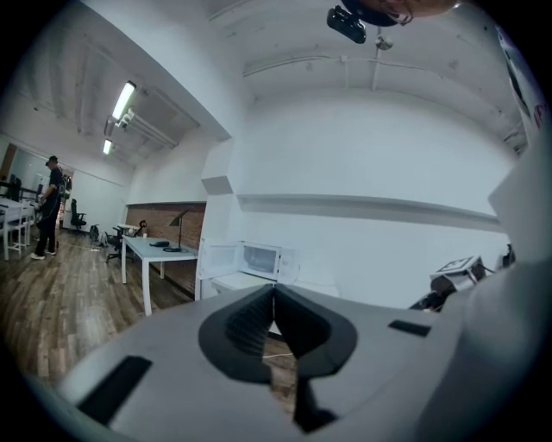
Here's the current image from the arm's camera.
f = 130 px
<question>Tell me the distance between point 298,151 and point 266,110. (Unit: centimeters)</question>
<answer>Approx. 93.9 cm</answer>
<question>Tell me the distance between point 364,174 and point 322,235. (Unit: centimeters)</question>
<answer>Approx. 64.4 cm</answer>
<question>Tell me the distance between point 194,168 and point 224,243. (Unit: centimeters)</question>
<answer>Approx. 163.1 cm</answer>
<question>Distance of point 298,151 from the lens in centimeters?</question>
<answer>Approx. 117.4 cm</answer>
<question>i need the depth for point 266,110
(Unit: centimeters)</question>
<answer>Approx. 144.6 cm</answer>
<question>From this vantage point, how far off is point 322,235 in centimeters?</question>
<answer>Approx. 113.0 cm</answer>
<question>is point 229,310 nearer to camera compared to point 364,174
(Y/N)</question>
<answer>Y</answer>
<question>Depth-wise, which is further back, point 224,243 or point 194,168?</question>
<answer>Point 194,168</answer>
